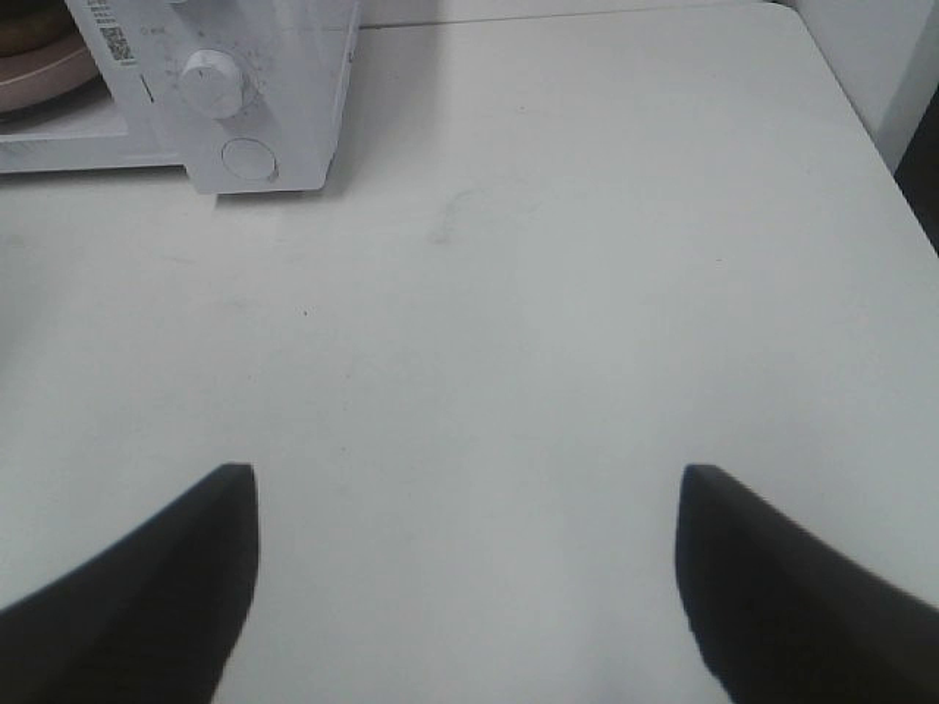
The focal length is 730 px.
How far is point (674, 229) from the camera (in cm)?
49.2
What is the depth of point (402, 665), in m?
0.33
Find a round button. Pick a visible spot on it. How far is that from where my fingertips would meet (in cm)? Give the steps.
Where the fingertips would meet: at (470, 513), depth ≈ 12.0 cm
Round button: at (213, 81), depth ≈ 43.3 cm
Ahead = object depth - fingertip depth = 43.3 - 12.0 = 31.3 cm
Right of the fingertips ≈ -15.1 cm
Down from the fingertips ≈ -17.3 cm
Total distance = sqrt(ahead^2 + right^2 + down^2) = sqrt(31.3^2 + (-15.1)^2 + (-17.3)^2) = 38.8 cm
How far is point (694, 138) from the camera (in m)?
0.55
